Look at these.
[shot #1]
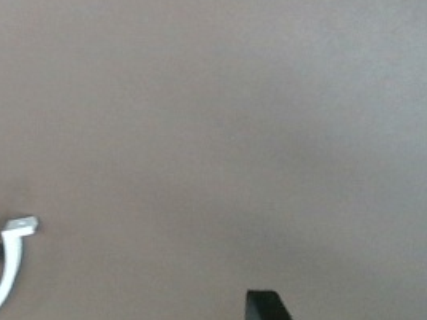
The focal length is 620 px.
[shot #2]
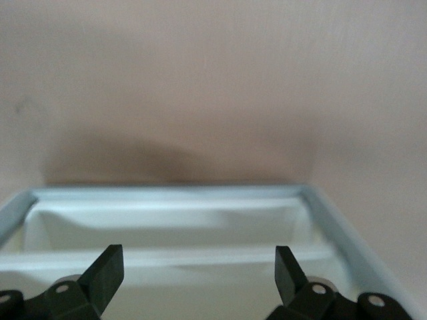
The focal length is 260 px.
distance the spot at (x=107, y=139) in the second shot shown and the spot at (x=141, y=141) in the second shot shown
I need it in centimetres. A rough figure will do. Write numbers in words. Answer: three centimetres
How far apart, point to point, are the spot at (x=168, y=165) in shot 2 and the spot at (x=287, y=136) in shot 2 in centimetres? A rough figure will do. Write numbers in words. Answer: twelve centimetres
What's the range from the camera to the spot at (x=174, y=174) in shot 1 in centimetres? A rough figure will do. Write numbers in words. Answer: fifty-six centimetres
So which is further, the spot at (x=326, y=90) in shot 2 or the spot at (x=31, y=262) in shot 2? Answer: the spot at (x=326, y=90) in shot 2
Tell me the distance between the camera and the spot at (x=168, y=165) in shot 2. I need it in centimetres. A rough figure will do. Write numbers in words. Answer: twenty-five centimetres
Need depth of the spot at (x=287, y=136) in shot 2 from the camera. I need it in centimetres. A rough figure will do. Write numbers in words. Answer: twenty-four centimetres
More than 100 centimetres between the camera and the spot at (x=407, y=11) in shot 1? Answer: no
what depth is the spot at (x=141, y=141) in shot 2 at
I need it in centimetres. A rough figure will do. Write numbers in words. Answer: twenty-four centimetres
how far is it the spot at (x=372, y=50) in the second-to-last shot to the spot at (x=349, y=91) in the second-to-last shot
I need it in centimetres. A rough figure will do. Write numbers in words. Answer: four centimetres
